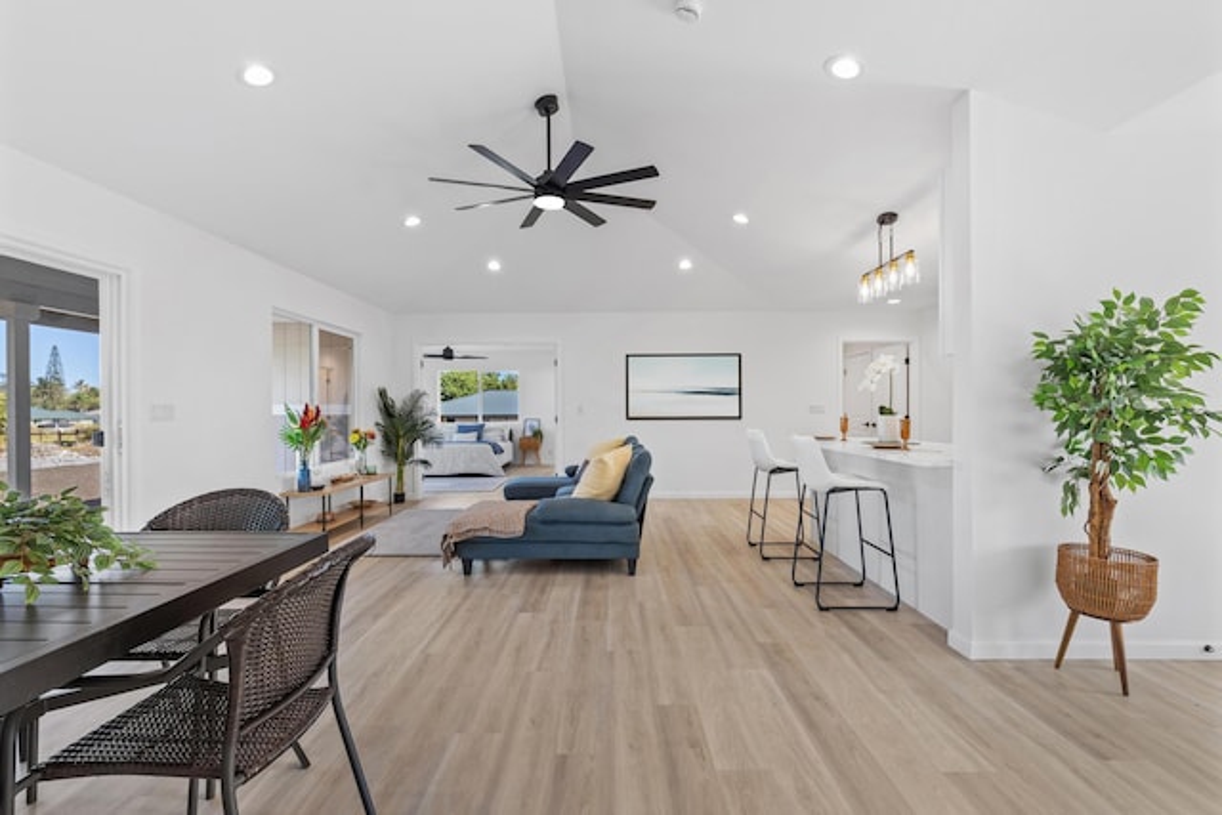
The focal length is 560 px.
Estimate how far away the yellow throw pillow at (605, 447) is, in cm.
527.3
